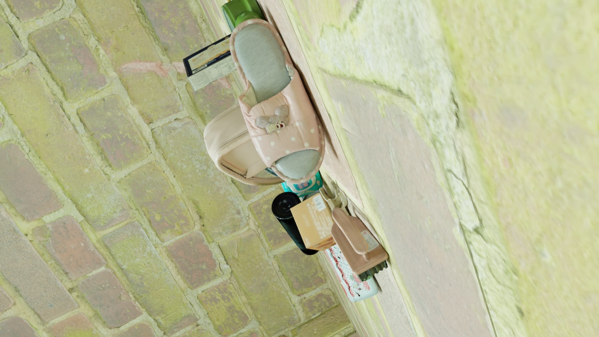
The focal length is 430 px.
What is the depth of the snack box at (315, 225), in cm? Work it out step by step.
Opposite edges: (306, 199), (326, 248)
Real size across the view ~ 11.3 cm
Size in the image = sqrt((326 - 306)**2 + (248 - 199)**2) = 53 px
Depth = focal length * real size / size in the image = 430 * 11.3 / 53 = 91.7 cm
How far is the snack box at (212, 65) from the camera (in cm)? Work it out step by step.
Opposite edges: (230, 34), (194, 90)
Real size across the view ~ 17.7 cm
Size in the image = sqrt((230 - 194)**2 + (90 - 34)**2) = 67 px
Depth = focal length * real size / size in the image = 430 * 17.7 / 67 = 113.6 cm
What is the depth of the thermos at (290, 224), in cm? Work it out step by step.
Opposite edges: (284, 192), (305, 254)
Real size across the view ~ 16.0 cm
Size in the image = sqrt((305 - 284)**2 + (254 - 192)**2) = 65 px
Depth = focal length * real size / size in the image = 430 * 16.0 / 65 = 105.8 cm
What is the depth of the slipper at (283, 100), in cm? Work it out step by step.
Opposite edges: (239, 23), (306, 181)
Real size across the view ~ 27.3 cm
Size in the image = sqrt((306 - 239)**2 + (181 - 23)**2) = 172 px
Depth = focal length * real size / size in the image = 430 * 27.3 / 172 = 68.2 cm
